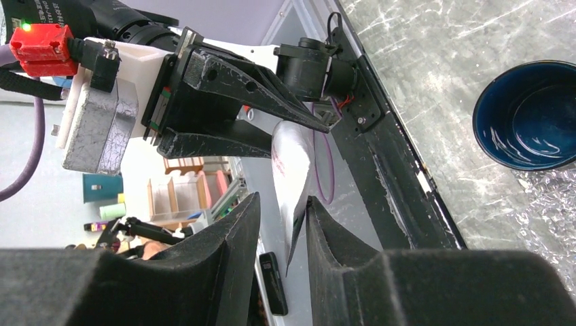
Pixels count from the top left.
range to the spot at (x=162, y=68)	17.8 cm.
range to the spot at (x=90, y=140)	13.4 cm.
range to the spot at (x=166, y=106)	18.4 cm.
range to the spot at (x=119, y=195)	255.5 cm.
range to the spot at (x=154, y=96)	18.3 cm.
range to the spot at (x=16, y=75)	17.3 cm.
